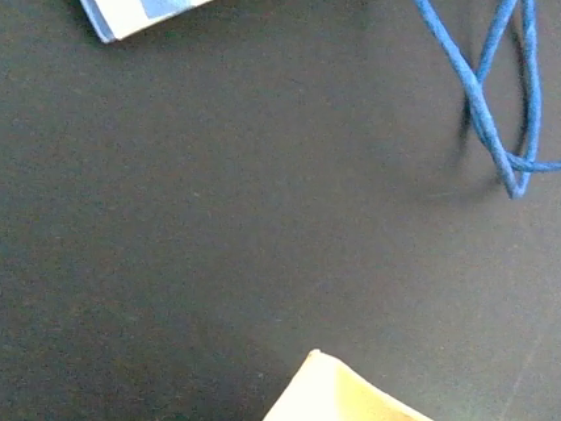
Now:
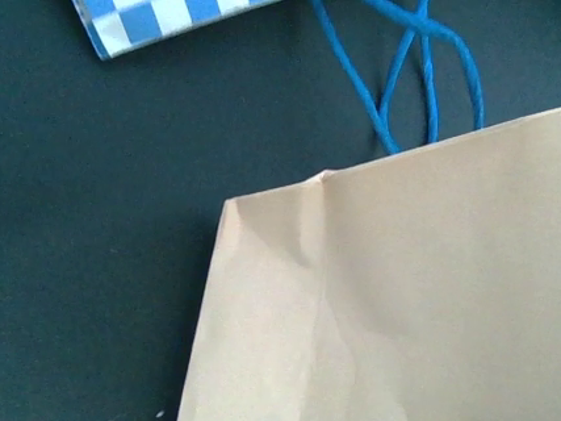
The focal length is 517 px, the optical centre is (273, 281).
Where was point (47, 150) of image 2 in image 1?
[32, 181]
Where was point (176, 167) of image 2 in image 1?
[213, 190]
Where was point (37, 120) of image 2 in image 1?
[14, 137]
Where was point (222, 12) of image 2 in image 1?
out of view
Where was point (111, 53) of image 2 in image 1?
[118, 33]
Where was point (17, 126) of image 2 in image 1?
out of view
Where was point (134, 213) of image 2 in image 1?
[157, 260]
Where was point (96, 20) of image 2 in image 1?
out of view
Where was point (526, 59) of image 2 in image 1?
out of view
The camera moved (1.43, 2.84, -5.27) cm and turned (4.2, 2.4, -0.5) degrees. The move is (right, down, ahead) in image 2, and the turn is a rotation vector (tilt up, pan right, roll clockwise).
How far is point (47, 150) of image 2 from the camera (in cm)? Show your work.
Match in image 1: (32, 181)
Lens distortion: small
With the camera's turn undone = (32, 181) rotated by (-4.2, -2.4, 0.5) degrees = (9, 216)
Shift in y = 216 - 150 = 66 px
Pixels from centre = 216 - 281 = -65 px
Depth = (focal length · move down - pixels from centre · move ahead) / shift = (517 · 2.84 - (-65) · (-5.27)) / 66 = (1468.28 - 342.55) / 66 = 1125.73 / 66 = 17.1 cm
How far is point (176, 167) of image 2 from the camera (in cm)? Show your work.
Match in image 1: (213, 190)
Lens distortion: small
With the camera's turn undone = (213, 190) rotated by (-4.2, -2.4, 0.5) degrees = (192, 228)
Shift in y = 228 - 167 = 61 px
Pixels from centre = 228 - 281 = -53 px
Depth = (focal length · move down - pixels from centre · move ahead) / shift = (517 · 2.84 - (-53) · (-5.27)) / 61 = (1468.28 - 279.31) / 61 = 1188.97 / 61 = 19.5 cm
